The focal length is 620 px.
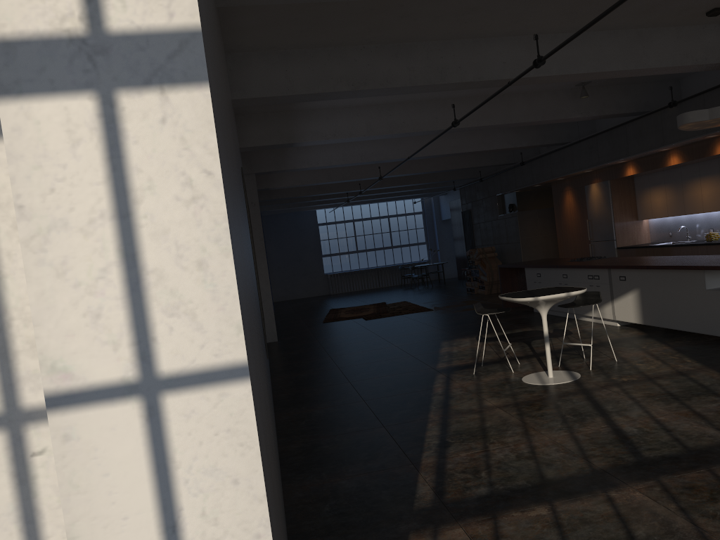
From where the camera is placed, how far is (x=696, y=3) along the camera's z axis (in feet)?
23.4

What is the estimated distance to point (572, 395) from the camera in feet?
19.6

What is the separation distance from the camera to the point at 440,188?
76.3ft

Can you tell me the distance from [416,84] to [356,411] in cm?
381

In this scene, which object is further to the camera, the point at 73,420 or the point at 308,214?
the point at 308,214

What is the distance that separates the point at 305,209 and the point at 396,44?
56.8 ft

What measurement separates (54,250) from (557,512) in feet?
10.4

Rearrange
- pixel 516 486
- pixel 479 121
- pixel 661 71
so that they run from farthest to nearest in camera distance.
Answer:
pixel 479 121, pixel 661 71, pixel 516 486

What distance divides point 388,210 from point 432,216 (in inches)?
75.5

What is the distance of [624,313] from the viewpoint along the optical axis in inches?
363

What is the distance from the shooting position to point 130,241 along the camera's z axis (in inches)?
50.1

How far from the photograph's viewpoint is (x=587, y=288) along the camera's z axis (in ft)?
33.3

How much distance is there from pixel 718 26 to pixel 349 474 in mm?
7434

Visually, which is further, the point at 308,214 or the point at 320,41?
the point at 308,214

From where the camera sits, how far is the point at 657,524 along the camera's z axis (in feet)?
10.8

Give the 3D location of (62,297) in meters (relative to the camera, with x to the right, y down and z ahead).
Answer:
(-0.65, 0.03, 1.25)

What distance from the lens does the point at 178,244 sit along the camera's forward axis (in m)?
1.29

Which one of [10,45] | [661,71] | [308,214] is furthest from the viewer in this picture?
[308,214]

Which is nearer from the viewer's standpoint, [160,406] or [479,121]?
[160,406]

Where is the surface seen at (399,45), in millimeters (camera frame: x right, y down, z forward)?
(143, -2765, 7226)

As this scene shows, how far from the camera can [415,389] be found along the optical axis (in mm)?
7036

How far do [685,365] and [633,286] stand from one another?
2458 millimetres

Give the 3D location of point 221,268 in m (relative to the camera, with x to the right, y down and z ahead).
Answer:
(-0.35, -0.03, 1.31)
